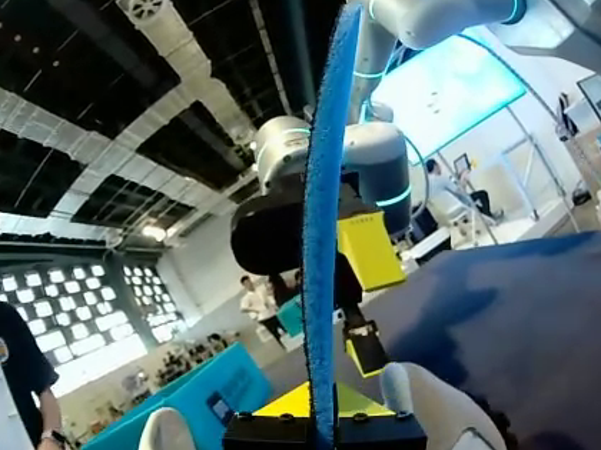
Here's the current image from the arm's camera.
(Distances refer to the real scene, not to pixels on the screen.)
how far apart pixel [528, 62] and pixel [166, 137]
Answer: They're about 664.7 cm apart.
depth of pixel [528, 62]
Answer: I'd say 209.2 cm.
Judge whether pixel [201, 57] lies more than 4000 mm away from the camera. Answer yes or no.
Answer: Yes.
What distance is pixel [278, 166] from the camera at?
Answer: It's roughly 31.4 cm from the lens.
